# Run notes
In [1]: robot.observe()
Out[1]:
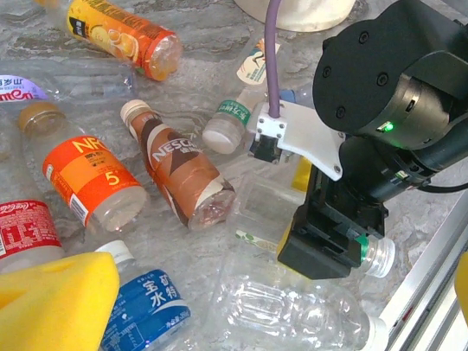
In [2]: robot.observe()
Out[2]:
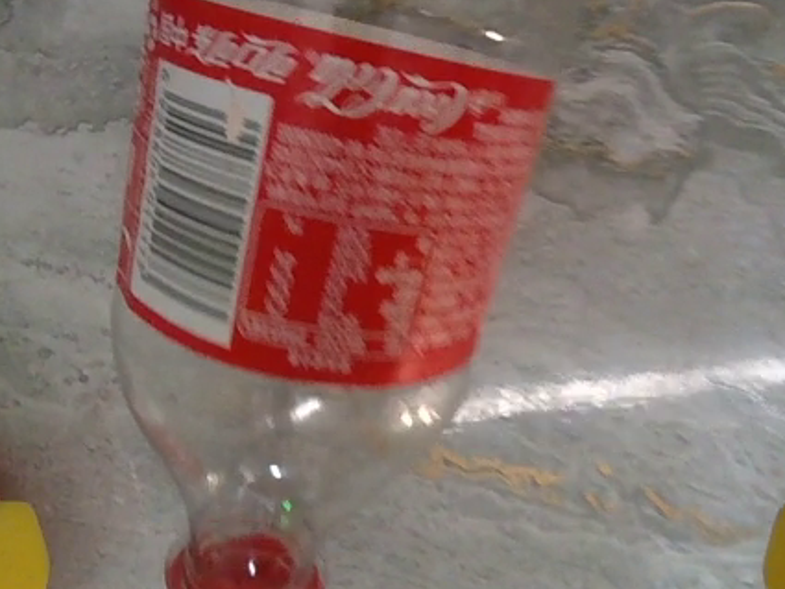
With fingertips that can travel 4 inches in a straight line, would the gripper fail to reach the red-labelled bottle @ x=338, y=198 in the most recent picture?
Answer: no
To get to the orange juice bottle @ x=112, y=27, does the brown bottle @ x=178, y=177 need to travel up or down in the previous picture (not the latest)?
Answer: up
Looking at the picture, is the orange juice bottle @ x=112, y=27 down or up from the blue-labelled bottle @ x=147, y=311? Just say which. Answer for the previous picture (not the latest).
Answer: up
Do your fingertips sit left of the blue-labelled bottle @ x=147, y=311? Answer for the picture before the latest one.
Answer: no
